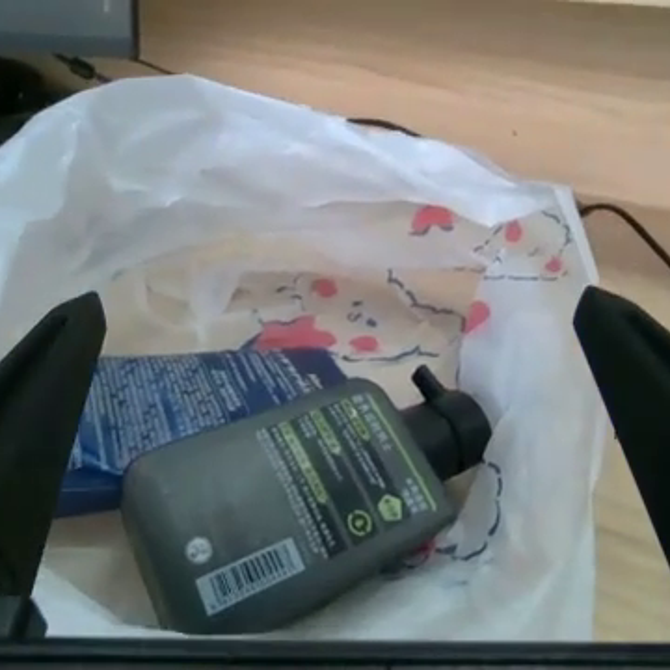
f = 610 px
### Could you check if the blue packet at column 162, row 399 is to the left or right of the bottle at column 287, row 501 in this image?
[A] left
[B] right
A

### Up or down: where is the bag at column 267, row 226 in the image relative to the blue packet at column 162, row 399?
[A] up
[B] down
A

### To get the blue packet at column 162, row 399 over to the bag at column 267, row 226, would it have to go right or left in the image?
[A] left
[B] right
B

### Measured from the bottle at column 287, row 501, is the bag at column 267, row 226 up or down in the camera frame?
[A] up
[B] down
A

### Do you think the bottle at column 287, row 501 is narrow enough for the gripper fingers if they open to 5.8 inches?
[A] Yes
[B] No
A

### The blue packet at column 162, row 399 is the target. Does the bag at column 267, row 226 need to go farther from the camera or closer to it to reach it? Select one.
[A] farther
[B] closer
B

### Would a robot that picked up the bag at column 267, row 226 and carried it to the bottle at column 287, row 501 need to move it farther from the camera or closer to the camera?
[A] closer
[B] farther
A

